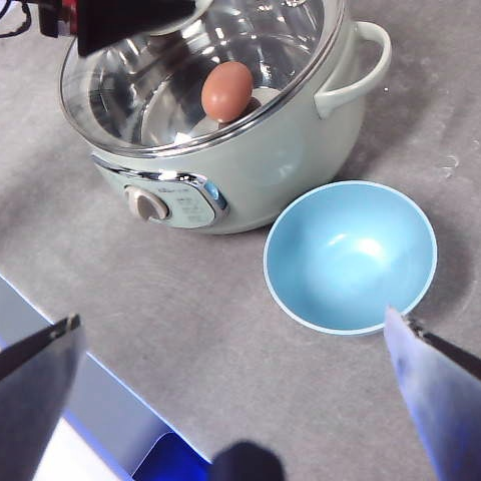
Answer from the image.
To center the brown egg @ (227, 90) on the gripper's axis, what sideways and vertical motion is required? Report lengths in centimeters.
left: 0.8 centimeters, up: 5.1 centimeters
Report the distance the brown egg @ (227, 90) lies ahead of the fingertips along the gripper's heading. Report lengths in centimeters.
29.8 centimeters
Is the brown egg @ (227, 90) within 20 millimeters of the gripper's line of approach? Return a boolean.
false
